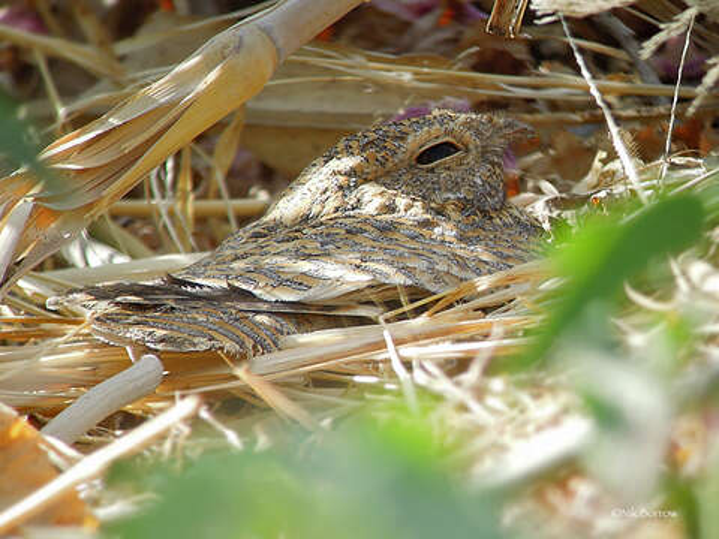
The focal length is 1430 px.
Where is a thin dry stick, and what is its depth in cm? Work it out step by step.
Location: (607, 117)
Edges: (560, 14), (646, 202)
Apparent span = √((646 - 560)² + (202 - 14)²) = 207 px
Real span ≈ 8.6 cm
Depth = focal length × real span / apparent span = 1430 × 8.6 / 207 = 59.4 cm
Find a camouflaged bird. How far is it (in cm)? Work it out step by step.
Location: (337, 241)
Edges: (108, 340), (526, 129)
Apparent span = √((526 - 108)² + (340 - 129)²) = 468 px
Real span ≈ 21.6 cm
Depth = focal length × real span / apparent span = 1430 × 21.6 / 468 = 66.0 cm
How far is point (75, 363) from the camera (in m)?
0.59
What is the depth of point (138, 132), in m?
0.61
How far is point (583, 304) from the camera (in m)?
0.40
